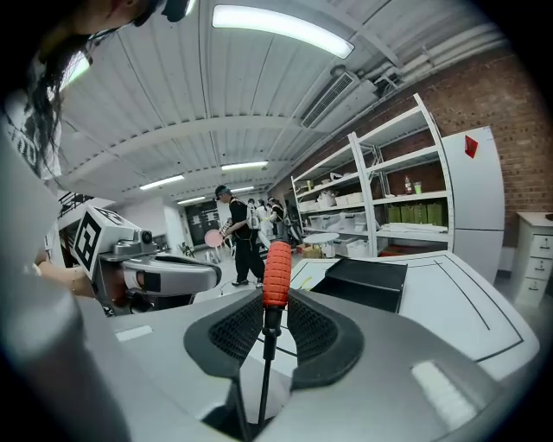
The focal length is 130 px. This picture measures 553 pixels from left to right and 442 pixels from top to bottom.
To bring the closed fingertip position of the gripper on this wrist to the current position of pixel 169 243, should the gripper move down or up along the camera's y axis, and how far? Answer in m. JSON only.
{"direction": "down", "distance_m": 0.624}

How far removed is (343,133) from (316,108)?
87.2cm

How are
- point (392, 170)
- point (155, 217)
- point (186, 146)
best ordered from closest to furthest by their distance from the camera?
point (392, 170), point (186, 146), point (155, 217)

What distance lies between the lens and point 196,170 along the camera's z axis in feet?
11.077

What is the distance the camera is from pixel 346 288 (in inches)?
14.08

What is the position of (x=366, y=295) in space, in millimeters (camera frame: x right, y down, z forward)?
(260, 206, 303)

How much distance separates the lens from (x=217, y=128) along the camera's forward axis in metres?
1.778

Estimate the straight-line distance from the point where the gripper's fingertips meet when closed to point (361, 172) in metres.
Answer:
1.979

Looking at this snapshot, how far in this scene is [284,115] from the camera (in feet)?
6.660

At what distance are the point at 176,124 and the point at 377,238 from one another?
12.022 ft

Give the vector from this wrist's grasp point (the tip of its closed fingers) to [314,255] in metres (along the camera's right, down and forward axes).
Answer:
(0.812, 0.622, 2.552)

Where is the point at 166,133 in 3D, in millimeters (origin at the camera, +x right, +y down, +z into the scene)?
(-1793, -1488, 1505)

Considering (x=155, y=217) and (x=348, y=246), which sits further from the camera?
(x=155, y=217)

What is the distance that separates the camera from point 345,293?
364 millimetres

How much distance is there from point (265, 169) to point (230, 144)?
4.757ft

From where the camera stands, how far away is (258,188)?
5.626m

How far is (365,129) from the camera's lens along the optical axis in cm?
173.1

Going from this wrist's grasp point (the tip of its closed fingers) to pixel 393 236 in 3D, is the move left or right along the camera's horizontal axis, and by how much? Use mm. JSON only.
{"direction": "right", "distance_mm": 1441}

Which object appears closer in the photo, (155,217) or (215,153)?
(215,153)

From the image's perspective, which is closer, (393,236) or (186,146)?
(393,236)

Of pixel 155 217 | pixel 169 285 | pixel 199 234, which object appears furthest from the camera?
pixel 199 234

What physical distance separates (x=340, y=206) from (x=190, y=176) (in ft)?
13.833

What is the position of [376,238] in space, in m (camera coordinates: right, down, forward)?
(1.367, 0.200, 1.523)

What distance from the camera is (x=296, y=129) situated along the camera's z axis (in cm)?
255.4

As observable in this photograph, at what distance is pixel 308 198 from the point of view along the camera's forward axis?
138.26 inches

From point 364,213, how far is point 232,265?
9.866ft

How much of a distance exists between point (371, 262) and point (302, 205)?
2.596 meters
